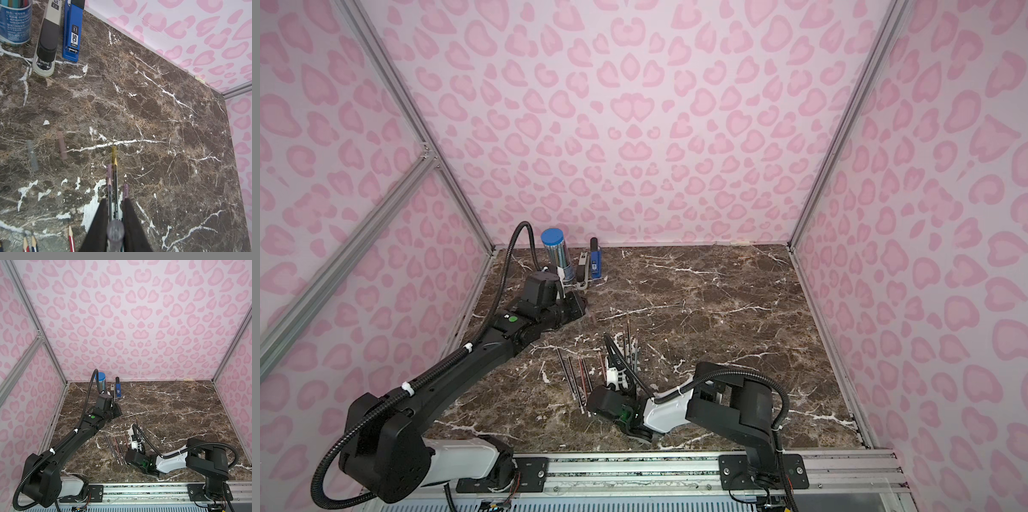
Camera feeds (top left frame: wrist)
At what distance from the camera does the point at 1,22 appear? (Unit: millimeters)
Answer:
191 millimeters
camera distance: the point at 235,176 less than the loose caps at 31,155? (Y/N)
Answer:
N
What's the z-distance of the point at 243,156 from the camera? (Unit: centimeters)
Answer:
67.2 centimeters
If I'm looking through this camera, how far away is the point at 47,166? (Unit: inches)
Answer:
8.9 inches
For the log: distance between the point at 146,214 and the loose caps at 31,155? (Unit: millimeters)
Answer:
263 millimeters
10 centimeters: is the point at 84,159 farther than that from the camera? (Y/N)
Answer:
Y
